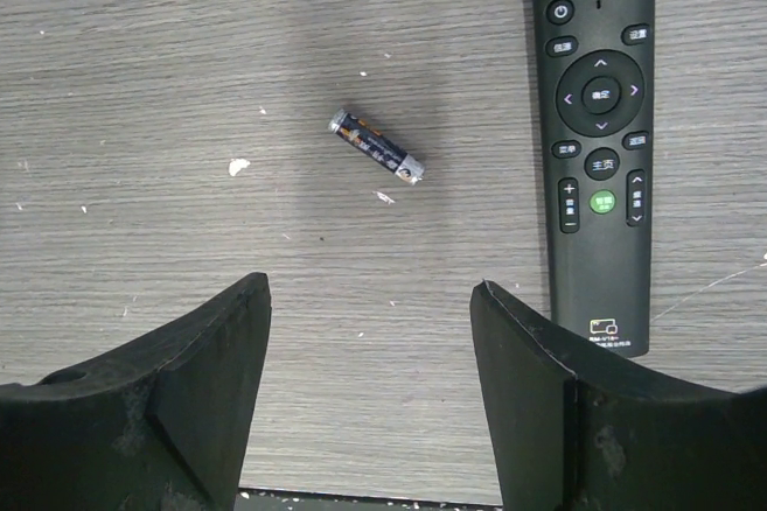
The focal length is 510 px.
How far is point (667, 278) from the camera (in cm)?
21.2
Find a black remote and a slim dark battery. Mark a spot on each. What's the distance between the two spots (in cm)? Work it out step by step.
Black remote: at (594, 8), depth ≈ 16.8 cm
Slim dark battery: at (347, 126), depth ≈ 19.8 cm
Gap in the image plane ≈ 9.1 cm
Depth gap = 19.8 - 16.8 = 3.0 cm
Total distance = √(gap in the image plane² + depth gap²) = √(9.1² + 3.0²) = 9.6 cm
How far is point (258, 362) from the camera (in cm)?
13.8
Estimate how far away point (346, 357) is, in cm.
24.9
